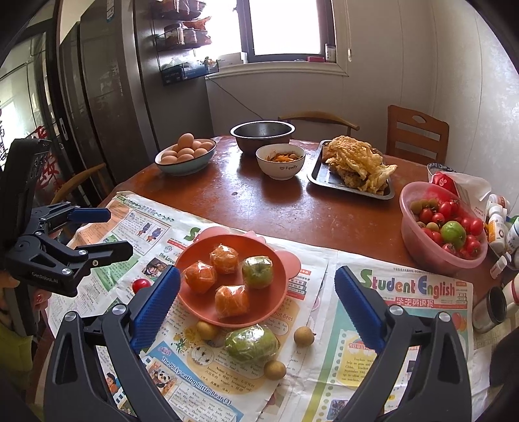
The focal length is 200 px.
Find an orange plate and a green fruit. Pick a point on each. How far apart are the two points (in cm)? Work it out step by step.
Orange plate: at (267, 299), depth ≈ 22.8 cm
Green fruit: at (256, 268), depth ≈ 22.2 cm
Offset in the image plane ≈ 4.4 cm
Depth offset = 22.8 - 22.2 = 0.6 cm
Total distance = sqrt(offset in the image plane^2 + depth offset^2) = sqrt(4.4^2 + 0.6^2) = 4.4 cm
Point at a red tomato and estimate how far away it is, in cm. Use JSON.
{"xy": [426, 214], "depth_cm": 27.1}
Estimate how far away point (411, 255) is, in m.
0.255
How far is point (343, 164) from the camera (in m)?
0.420
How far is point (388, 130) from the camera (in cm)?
81.8
